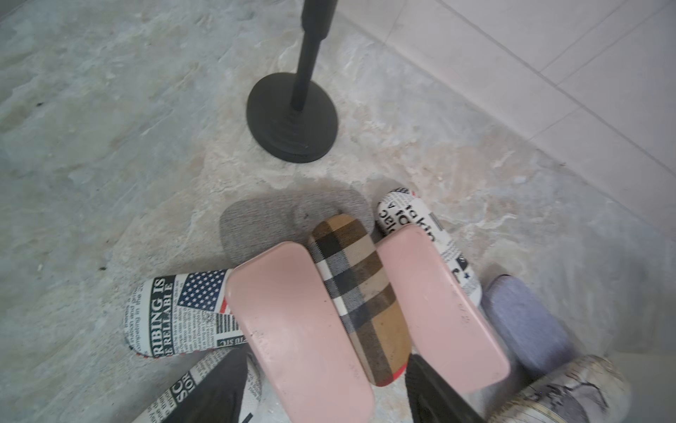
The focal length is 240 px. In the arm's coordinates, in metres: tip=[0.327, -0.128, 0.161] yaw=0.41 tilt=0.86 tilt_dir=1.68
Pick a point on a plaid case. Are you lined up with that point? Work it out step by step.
Plaid case: pixel (358, 285)
Where the gripper would land, going straight down: (288, 334)
Gap right in the picture: about 0.059 m
Gap up in the picture: about 0.035 m
Picture right, in the arm's axes = (cos(yaw), sin(yaw)) = (cos(0.41), sin(0.41)) = (0.917, 0.399)
Picture up, in the arm's axes = (-sin(yaw), cos(yaw)) = (-0.399, 0.917)
Move = gap right * picture right + gap up * picture up = 0.059 * (0.917, 0.399) + 0.035 * (-0.399, 0.917) = (0.040, 0.056) m
Goal = tip + move = (0.327, -0.128) + (0.040, 0.056) = (0.367, -0.072) m
Length of the move = sqrt(0.040^2 + 0.056^2) = 0.069 m
Lined up (within 0.02 m)? 0.069 >= 0.02, so no
